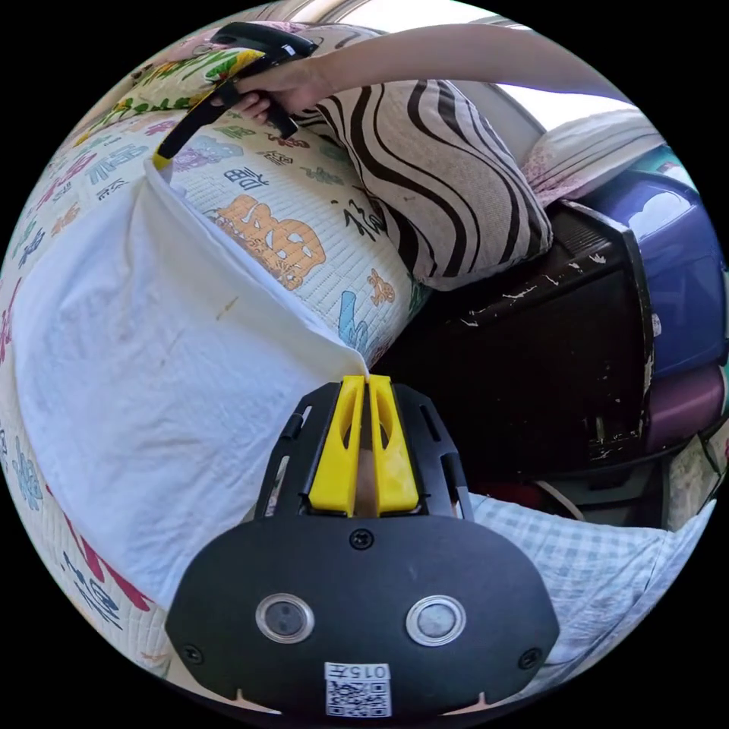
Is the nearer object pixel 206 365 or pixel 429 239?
pixel 206 365

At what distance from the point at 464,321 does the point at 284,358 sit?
0.354 m

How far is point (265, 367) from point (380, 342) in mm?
196

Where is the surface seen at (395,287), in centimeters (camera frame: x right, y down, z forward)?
(5.3, -15.4, 36.2)

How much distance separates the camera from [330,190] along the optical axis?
1.106ft

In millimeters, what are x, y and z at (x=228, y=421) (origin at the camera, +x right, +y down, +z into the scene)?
(-126, 44, 169)

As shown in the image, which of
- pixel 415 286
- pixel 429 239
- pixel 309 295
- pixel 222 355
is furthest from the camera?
pixel 415 286

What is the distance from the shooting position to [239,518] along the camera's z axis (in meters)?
0.161

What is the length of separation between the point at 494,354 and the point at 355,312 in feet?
0.930

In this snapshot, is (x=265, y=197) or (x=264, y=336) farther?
(x=265, y=197)

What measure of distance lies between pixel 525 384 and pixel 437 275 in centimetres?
26.8

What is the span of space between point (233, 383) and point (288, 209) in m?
0.288

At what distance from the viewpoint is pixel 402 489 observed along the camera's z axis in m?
0.065

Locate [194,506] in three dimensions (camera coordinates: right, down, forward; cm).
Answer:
(-15.5, 12.0, 13.0)

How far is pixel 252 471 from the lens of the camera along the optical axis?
7.03 inches

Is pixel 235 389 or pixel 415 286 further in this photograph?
pixel 415 286

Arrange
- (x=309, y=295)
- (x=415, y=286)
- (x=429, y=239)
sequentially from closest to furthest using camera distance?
(x=309, y=295) → (x=429, y=239) → (x=415, y=286)

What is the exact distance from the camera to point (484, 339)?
0.380m

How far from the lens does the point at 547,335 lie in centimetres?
29.3

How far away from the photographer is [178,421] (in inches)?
5.49

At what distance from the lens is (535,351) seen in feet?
1.037

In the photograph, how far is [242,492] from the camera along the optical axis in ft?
0.555

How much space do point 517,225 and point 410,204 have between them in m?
0.198
